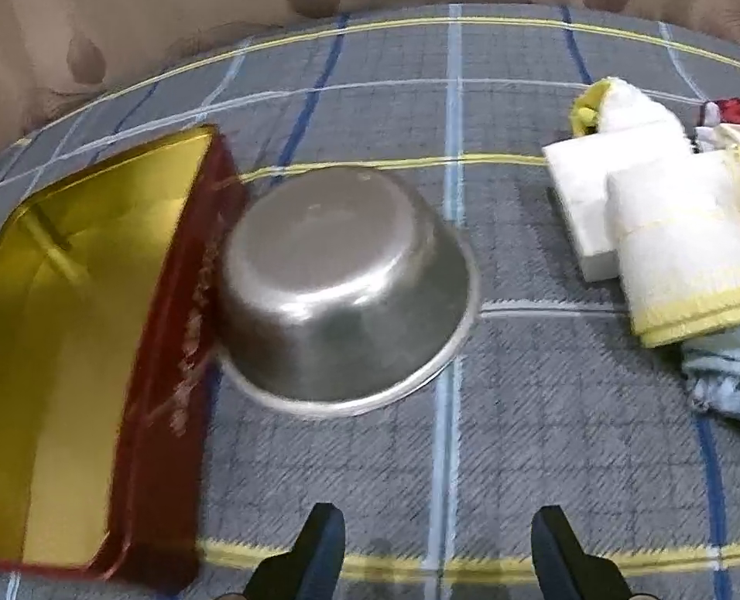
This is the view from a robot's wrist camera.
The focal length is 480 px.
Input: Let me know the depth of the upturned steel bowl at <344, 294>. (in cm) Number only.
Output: 17.0
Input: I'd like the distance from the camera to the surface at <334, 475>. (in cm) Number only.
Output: 16.6
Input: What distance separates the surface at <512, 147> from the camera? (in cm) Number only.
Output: 27.1
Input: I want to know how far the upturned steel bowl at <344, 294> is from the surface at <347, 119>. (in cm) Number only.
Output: 19.3
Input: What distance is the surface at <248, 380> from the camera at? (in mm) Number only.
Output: 198
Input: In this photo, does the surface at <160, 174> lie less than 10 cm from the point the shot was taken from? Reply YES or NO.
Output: NO.
